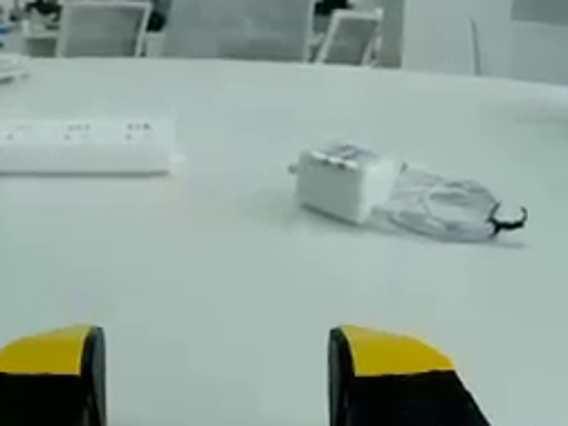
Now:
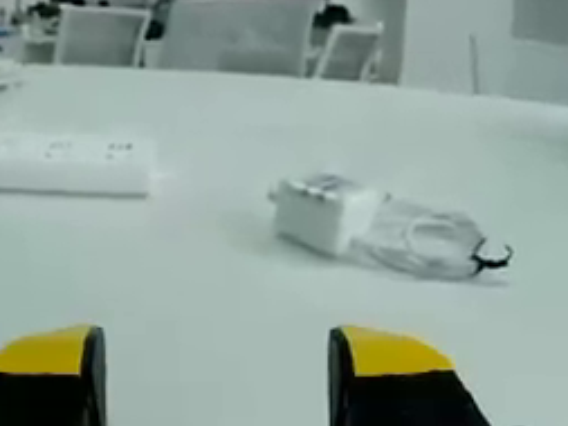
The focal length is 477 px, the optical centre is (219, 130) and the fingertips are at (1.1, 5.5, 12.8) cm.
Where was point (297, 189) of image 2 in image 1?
[319, 159]
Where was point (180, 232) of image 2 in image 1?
[198, 209]
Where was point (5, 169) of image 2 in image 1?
[24, 153]
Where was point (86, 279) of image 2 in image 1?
[104, 259]
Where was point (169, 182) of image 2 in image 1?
[185, 164]
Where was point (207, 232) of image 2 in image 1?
[225, 207]
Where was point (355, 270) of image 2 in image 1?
[377, 235]
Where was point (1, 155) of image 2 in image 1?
[19, 140]
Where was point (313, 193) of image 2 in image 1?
[334, 163]
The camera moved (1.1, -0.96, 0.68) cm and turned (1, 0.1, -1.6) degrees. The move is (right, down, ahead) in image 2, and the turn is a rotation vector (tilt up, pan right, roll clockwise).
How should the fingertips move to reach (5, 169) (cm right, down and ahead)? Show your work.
In image 1: (24, 153)
Lens distortion: too large to triangulate
Depth ≈ 30.6 cm
Right of the camera ≈ -14.8 cm
Down from the camera ≈ 2.7 cm
From the fingertips = (right, down, depth) - fingertips = (-14.8, 2.7, 30.6) - (1.1, 5.5, 12.8) = (-15.9, -2.8, 17.8) cm
Is that point where the fingertips would close? no
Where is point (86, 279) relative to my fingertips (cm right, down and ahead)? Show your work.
In image 1: (104, 259)
Lens distortion: too large to triangulate
Depth ≈ 21.4 cm
Right of the camera ≈ -6.4 cm
Down from the camera ≈ 7.1 cm
From the fingertips = (right, down, depth) - fingertips = (-6.4, 7.1, 21.4) - (1.1, 5.5, 12.8) = (-7.5, 1.6, 8.6) cm
Is that point where the fingertips would close? no
